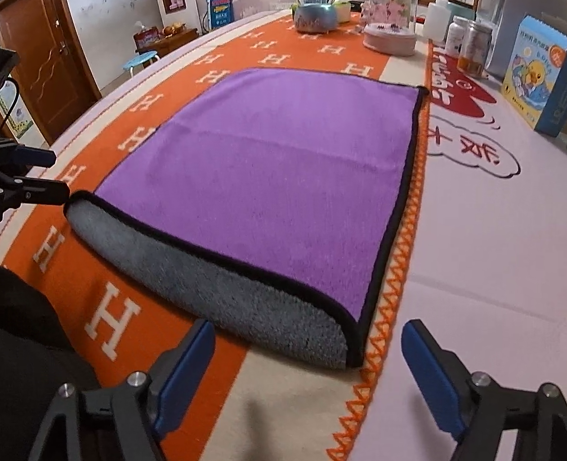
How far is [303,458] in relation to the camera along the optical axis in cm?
11.1

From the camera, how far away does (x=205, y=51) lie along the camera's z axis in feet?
1.695

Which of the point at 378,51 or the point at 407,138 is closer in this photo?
the point at 407,138

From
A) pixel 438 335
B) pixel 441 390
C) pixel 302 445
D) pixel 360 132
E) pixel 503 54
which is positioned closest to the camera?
pixel 441 390

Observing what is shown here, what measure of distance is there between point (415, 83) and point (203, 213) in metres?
0.353

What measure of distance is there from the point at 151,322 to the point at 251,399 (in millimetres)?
86

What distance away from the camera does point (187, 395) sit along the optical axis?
3.18 inches

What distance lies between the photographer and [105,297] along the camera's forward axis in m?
0.182

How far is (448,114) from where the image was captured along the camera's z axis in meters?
0.285

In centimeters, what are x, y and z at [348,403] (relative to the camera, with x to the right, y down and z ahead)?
(3.4, 9.5, 12.7)

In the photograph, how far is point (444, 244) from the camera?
17.9cm

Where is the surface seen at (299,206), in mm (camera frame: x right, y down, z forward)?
(12, -18, 206)

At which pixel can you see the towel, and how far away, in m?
(271, 171), 0.233 m

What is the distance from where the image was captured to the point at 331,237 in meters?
0.187

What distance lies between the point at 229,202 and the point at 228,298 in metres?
0.089

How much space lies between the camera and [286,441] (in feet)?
0.387

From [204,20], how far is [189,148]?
2.732 m

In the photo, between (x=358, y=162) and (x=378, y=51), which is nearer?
(x=358, y=162)
